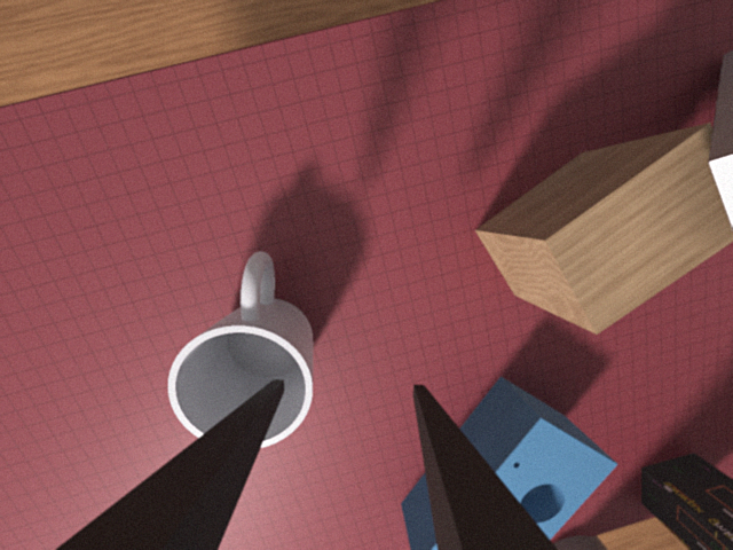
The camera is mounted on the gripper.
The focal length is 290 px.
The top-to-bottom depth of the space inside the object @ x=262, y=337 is 61 mm.
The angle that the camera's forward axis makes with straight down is 14°.
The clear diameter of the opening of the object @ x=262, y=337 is 69 mm.
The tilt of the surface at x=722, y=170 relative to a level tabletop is 57°.
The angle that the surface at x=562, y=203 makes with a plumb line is 0°.
